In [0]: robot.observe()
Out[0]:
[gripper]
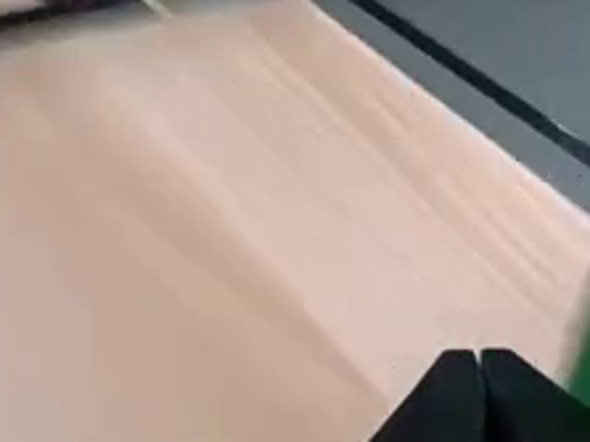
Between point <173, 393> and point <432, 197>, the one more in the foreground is point <173, 393>.
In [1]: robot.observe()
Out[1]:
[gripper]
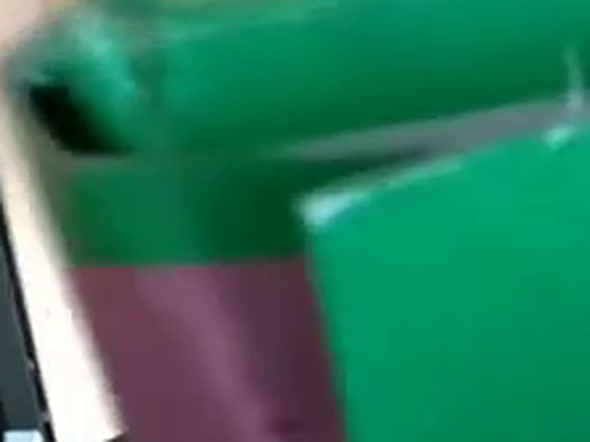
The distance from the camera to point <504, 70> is 1.9 inches.
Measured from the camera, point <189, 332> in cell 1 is 2.0 inches away.
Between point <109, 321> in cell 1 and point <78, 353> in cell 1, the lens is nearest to point <109, 321> in cell 1.
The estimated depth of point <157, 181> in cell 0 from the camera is 9.5 inches.
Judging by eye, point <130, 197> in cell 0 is 9.3 inches from the camera.
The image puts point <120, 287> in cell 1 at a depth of 2.0 inches.
